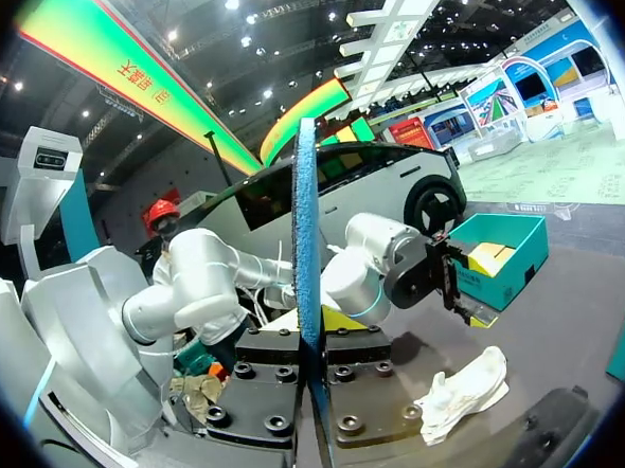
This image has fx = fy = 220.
the point at [478, 159] or the point at [199, 81] farther away: The point at [478, 159]
camera proximity the point at [442, 159] vs the point at [263, 91]: The point at [442, 159]
which farther the point at [428, 214] vs the point at [217, 305]: The point at [428, 214]
viewer distance to the point at [283, 131]: 6.23 meters
Euclidean distance the point at [478, 159] to the point at [428, 214]: 4.56 meters
